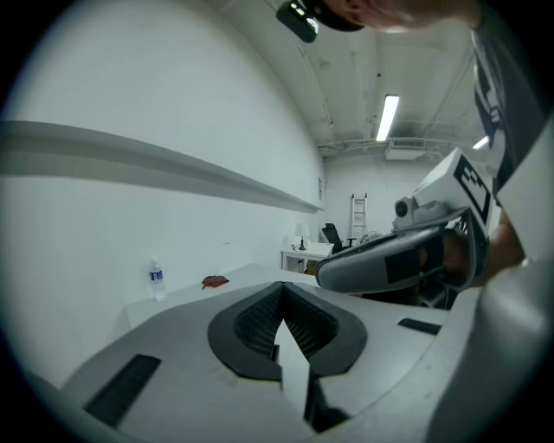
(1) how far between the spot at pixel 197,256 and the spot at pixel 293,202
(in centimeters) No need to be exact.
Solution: 146
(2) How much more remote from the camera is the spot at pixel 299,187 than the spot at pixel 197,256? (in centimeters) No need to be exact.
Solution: 103
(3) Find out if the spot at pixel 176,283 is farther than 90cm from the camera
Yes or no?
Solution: No
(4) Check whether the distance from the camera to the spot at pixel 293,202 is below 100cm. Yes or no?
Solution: No
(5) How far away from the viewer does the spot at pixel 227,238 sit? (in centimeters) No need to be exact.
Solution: 86
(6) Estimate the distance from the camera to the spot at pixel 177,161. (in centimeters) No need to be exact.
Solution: 50
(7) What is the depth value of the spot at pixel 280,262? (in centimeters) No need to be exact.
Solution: 157
